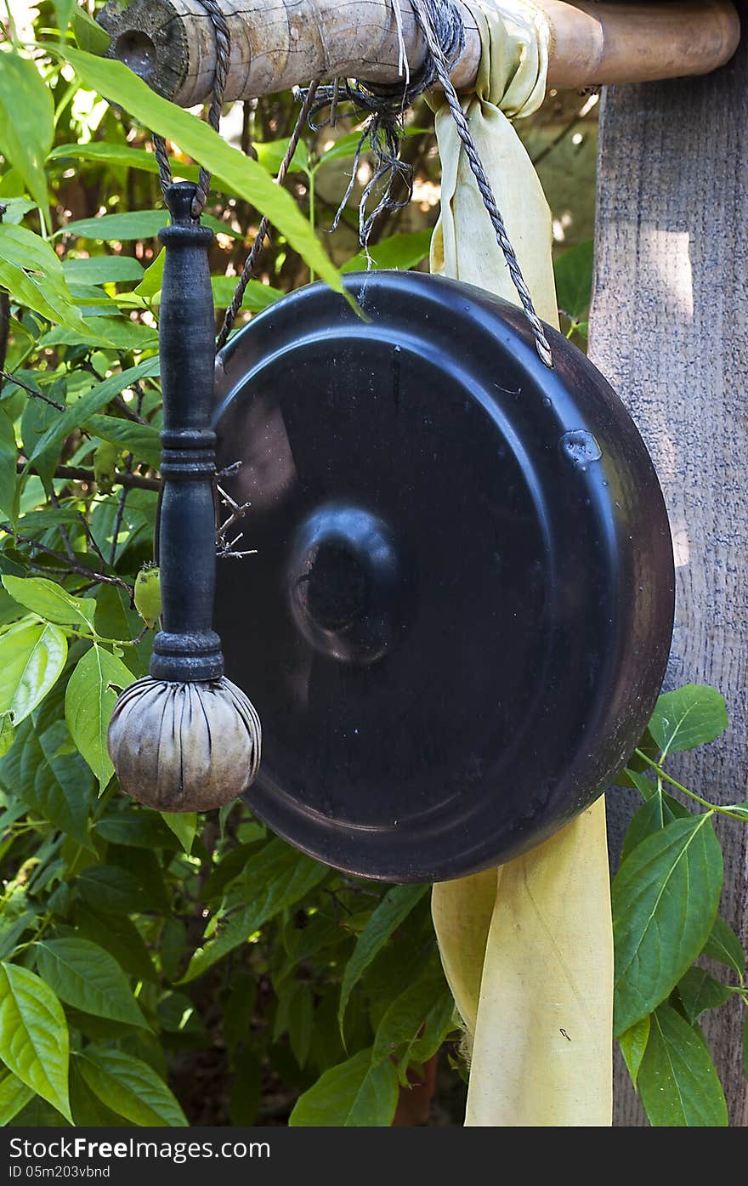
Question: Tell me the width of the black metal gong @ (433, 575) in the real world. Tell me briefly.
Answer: Probably around 35.8 centimetres.

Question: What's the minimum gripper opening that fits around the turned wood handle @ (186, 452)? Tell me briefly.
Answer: I'd say 2.8 centimetres.

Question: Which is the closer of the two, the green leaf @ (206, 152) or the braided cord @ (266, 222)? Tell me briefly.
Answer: The green leaf.

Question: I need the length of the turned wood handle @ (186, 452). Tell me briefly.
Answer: 25.9 centimetres or so.

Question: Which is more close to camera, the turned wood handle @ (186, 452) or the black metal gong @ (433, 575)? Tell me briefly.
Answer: The turned wood handle, I think.

